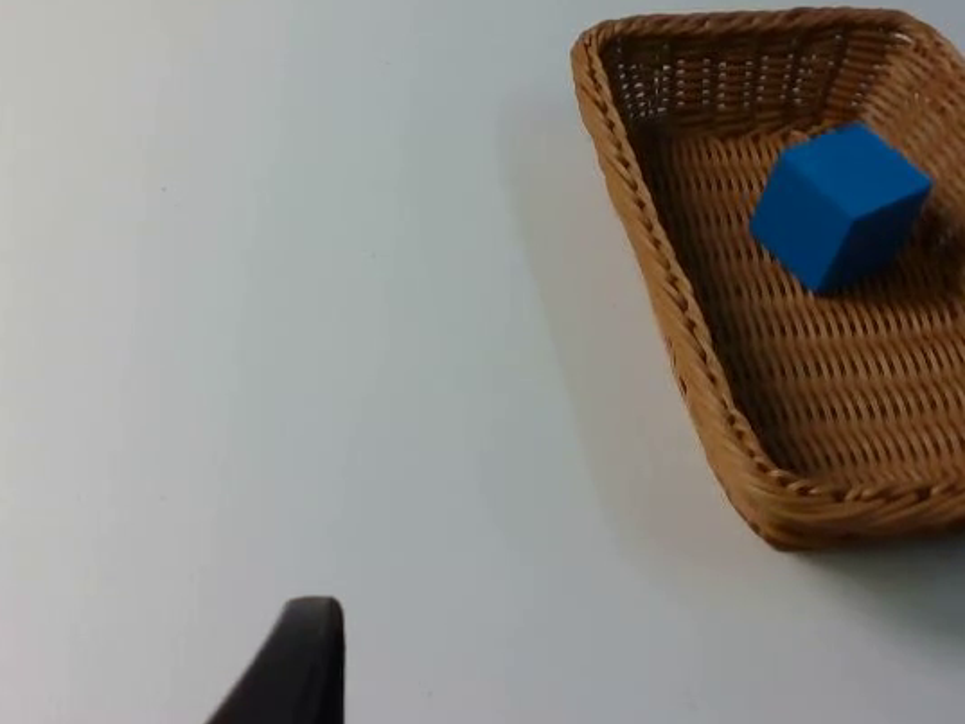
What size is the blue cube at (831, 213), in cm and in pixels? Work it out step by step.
True size ≈ 7.0 cm
Endpoints: (789, 268), (886, 144)
Size in the image = √((886 − 789)² + (268 − 144)²) = 157 px
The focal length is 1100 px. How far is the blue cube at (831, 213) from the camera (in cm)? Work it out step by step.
Distance from the camera = focal length × true size ÷ size in the image = 1100 × 7.0 ÷ 157 = 49.0 cm
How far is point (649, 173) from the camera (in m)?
0.57
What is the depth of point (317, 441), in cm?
47.4
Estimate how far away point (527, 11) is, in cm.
68.2
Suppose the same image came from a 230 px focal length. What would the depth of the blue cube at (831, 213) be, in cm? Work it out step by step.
Distance from the camera = focal length × true size ÷ size in the image = 230 × 7.0 ÷ 157 = 10.3 cm
